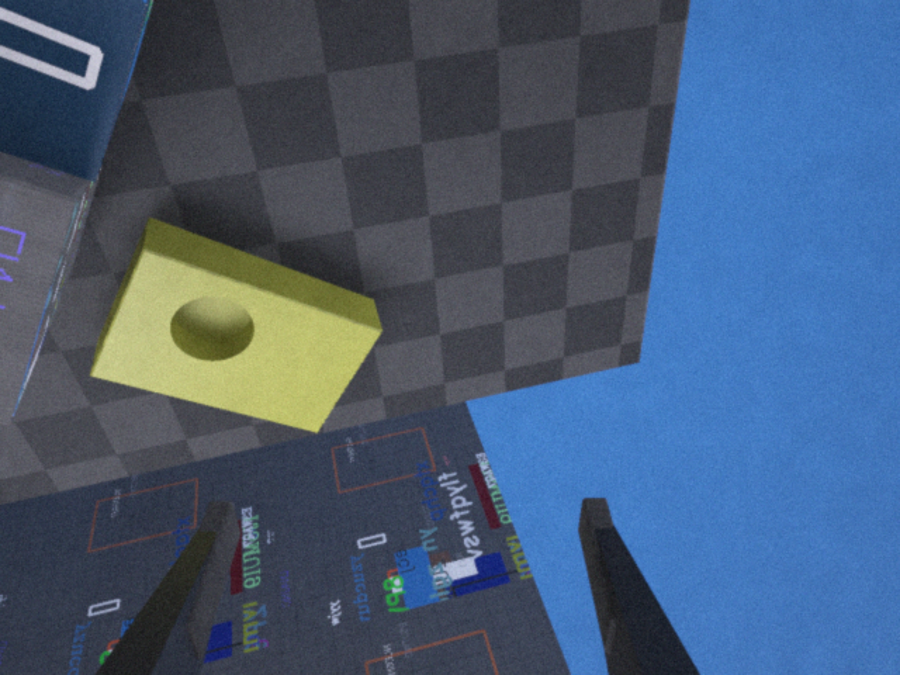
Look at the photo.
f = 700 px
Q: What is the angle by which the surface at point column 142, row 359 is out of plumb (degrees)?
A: 90°
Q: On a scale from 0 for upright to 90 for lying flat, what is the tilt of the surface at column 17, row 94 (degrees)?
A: 90°
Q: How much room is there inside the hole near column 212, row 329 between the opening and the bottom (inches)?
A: 0.4 inches
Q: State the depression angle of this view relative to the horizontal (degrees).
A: 50°
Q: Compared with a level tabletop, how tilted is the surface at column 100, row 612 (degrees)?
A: 90°
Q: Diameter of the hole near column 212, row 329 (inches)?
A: 0.8 inches
